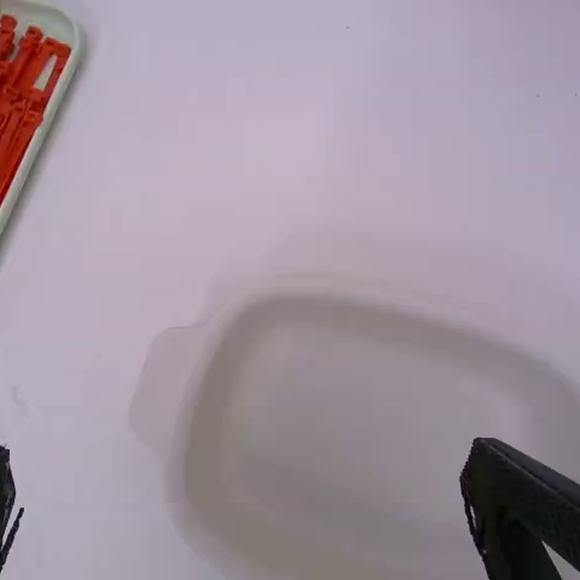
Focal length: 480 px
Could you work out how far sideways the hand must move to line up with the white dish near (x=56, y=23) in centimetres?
left by 13
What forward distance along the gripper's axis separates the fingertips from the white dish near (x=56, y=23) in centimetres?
31
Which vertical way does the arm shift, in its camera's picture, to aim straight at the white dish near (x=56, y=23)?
up
